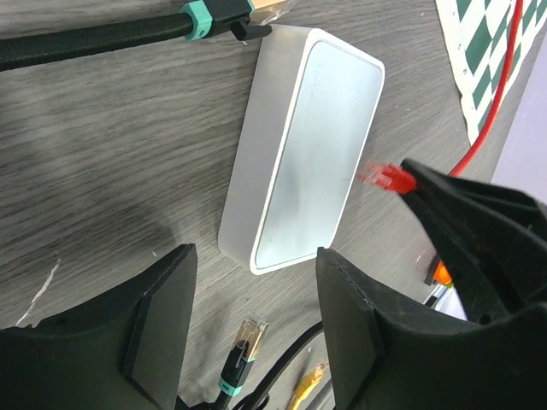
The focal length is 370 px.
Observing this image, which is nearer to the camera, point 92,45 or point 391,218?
point 92,45

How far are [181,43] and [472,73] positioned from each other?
1.054 feet

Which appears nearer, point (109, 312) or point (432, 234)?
point (109, 312)

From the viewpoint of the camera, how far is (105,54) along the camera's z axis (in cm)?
10.4

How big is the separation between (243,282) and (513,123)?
62.1cm

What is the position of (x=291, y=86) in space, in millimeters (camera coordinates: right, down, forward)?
(6, -44, 137)

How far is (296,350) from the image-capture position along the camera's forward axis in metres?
0.240

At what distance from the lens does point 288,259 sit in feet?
0.582

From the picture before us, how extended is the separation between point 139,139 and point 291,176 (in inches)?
2.43

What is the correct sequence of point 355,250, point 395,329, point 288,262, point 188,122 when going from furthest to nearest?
point 355,250
point 288,262
point 188,122
point 395,329

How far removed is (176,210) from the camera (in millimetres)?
145

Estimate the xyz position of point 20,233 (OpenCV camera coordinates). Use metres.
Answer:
(-0.074, 0.008, 0.105)

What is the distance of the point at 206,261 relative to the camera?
0.559ft

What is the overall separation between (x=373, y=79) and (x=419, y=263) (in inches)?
14.64

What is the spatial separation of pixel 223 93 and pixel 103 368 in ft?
0.352

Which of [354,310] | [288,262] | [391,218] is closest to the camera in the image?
[354,310]

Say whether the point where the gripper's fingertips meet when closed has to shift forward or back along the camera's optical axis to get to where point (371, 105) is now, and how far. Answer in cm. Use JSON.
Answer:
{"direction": "forward", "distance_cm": 3.1}

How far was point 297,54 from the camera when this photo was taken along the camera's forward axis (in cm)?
13.5

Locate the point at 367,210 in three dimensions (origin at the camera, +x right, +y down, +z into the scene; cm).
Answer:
(7.3, 0.4, 29.0)

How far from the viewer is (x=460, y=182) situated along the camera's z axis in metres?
0.234

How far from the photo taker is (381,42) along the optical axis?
21.2cm

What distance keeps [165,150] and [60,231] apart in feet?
0.142

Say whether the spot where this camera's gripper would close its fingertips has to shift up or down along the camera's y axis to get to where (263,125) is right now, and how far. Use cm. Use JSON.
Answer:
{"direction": "up", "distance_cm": 5.0}

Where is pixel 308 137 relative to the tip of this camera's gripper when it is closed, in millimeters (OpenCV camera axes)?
(23, -46, 4)

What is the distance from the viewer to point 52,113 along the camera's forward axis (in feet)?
0.325

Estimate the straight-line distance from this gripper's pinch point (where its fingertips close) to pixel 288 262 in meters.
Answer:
0.035

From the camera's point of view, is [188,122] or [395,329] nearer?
[395,329]
